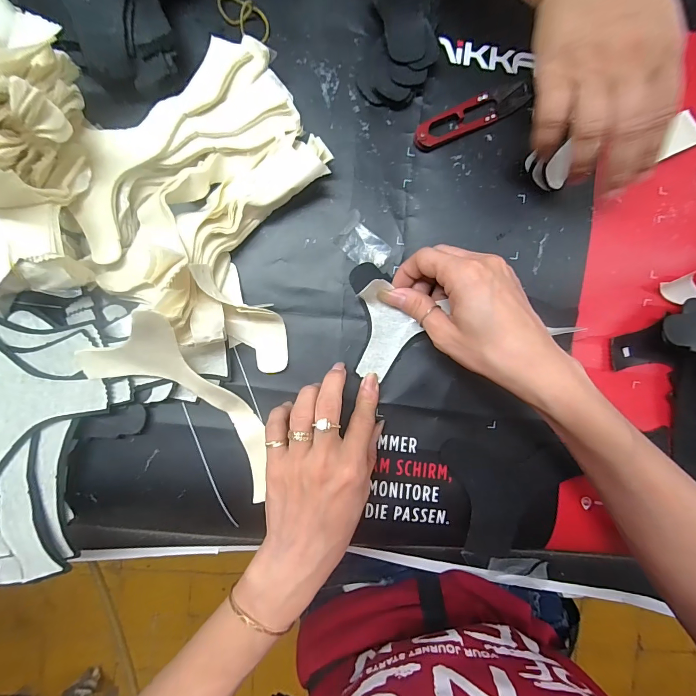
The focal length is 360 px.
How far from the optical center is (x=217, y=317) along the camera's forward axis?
252 mm

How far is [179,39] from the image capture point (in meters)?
0.27

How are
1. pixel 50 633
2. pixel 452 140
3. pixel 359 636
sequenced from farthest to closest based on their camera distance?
pixel 50 633 > pixel 359 636 > pixel 452 140

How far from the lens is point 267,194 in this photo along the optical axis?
0.26 metres

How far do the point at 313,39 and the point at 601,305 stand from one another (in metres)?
0.32

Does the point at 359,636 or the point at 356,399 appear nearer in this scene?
the point at 356,399

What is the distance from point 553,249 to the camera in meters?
0.30

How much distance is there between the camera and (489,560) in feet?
1.26

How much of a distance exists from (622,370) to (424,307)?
187 mm

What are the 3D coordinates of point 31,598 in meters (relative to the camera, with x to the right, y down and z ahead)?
(-0.838, 0.663, 0.950)

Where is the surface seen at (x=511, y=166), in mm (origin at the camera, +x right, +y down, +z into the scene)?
(133, -148, 293)

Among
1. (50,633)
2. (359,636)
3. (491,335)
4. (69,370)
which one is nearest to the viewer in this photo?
(491,335)

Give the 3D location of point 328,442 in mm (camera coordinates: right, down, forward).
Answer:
(-14, 64, 243)

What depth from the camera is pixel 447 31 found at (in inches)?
11.28

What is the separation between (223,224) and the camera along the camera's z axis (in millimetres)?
260

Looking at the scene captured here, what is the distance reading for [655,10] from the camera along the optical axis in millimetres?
200

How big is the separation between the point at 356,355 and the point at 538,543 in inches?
8.96

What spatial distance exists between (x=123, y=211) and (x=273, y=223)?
10.4 cm

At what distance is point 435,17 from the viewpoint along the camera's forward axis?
0.919 feet

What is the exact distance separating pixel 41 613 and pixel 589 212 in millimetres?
1459

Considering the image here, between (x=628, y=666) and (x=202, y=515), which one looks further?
(x=628, y=666)

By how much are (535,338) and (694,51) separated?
0.32 meters

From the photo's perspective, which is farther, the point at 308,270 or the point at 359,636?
the point at 359,636
